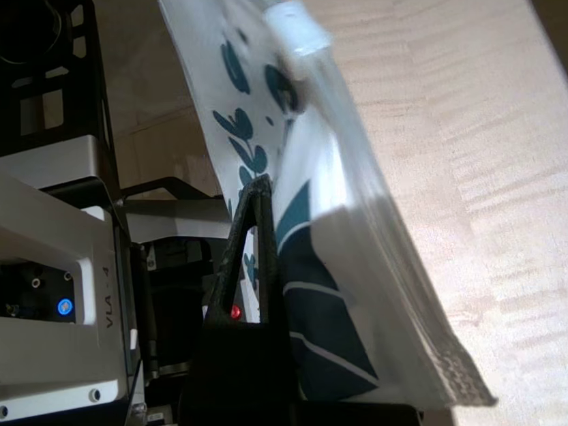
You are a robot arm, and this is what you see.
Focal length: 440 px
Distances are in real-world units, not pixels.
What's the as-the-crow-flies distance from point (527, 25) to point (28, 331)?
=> The distance is about 0.385 m.
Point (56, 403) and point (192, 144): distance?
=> The distance is about 0.871 m.
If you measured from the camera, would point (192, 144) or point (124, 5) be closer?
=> Point (192, 144) sits closer.
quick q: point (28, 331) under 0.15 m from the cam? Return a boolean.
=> False
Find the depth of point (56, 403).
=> Around 0.398 m.
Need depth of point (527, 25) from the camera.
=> Roughly 0.288 m from the viewpoint.
